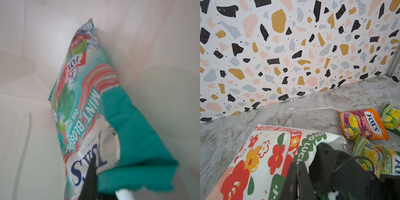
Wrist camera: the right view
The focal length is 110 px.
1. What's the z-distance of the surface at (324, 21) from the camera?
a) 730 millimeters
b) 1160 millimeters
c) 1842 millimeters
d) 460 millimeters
d) 460 millimeters
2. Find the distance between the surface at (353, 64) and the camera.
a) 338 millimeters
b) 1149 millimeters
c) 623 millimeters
c) 623 millimeters
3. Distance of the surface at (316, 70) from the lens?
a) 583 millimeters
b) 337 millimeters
a) 583 millimeters
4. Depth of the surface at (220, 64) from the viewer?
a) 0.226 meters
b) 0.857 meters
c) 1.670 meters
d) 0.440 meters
d) 0.440 meters
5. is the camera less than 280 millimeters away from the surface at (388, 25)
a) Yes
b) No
b) No
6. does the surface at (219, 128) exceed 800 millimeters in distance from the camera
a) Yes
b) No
b) No
